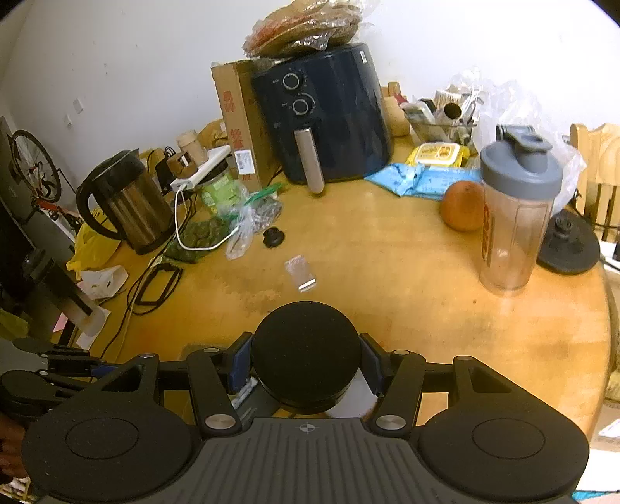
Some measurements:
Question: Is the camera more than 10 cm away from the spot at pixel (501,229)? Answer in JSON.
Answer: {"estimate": true}

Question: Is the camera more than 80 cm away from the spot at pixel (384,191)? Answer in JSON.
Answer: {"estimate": false}

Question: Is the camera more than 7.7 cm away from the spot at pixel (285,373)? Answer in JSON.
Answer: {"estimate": true}

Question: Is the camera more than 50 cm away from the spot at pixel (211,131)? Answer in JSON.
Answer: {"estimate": true}

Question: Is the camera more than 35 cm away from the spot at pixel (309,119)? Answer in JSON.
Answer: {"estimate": true}

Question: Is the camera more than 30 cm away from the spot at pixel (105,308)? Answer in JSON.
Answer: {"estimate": true}

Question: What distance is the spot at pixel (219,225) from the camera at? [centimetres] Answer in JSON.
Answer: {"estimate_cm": 58.6}

